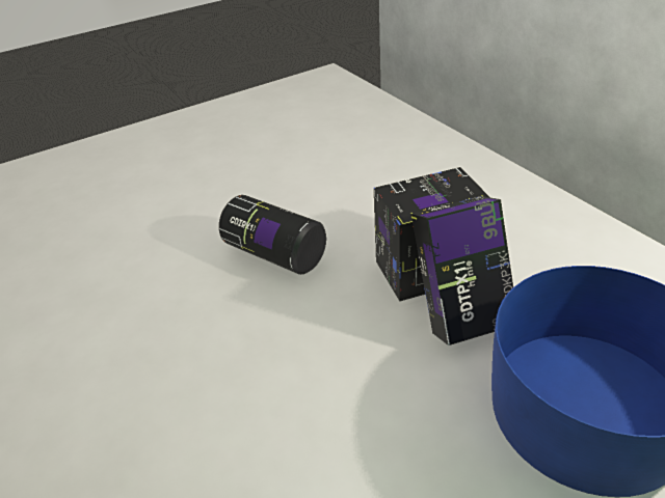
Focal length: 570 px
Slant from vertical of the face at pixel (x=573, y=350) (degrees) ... 90 deg
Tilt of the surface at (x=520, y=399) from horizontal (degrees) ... 88 deg
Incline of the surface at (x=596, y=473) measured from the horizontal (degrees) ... 85 deg
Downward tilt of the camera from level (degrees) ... 39 deg
